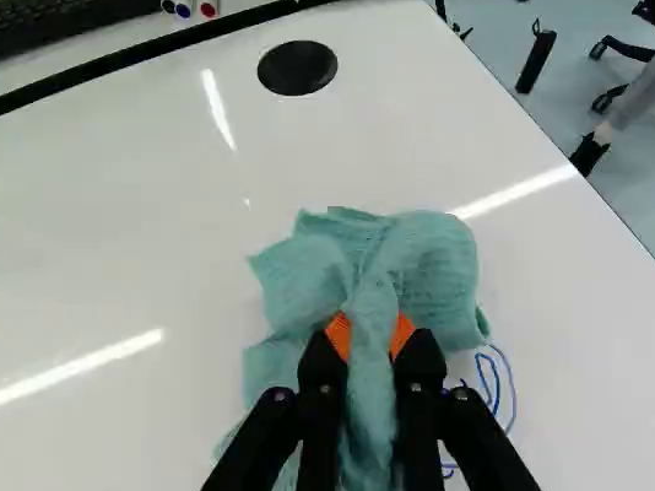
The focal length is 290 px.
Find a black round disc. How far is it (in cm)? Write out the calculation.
Position in the image: (296, 69)
Edges: (258, 68), (336, 68)
Size in the image = 336 − 258 = 78 px
True size ≈ 8.9 cm
Distance = focal length × true size / size in the image = 290 × 8.9 / 78 = 33.1 cm
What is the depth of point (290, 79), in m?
0.322
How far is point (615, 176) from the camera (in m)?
1.246
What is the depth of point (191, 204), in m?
0.266
